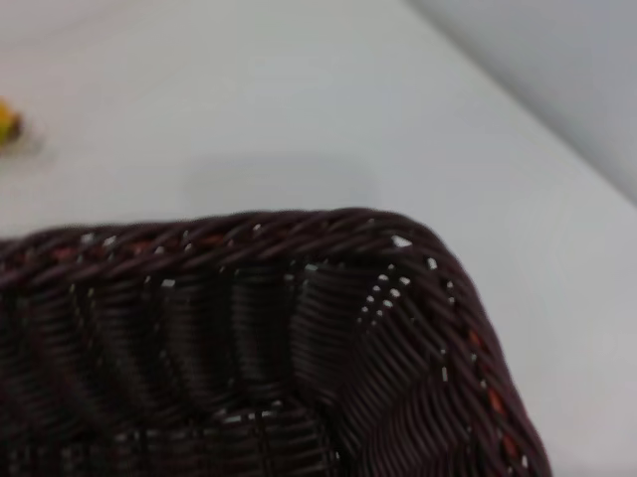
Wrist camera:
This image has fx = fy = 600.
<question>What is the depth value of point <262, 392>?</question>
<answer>That's 10.0 in.</answer>
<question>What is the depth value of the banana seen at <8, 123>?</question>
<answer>That's 11.9 in.</answer>
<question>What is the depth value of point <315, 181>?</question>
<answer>That's 13.7 in.</answer>
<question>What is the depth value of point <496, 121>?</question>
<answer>That's 15.5 in.</answer>
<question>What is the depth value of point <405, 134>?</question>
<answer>That's 14.8 in.</answer>
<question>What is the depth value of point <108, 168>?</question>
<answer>That's 13.2 in.</answer>
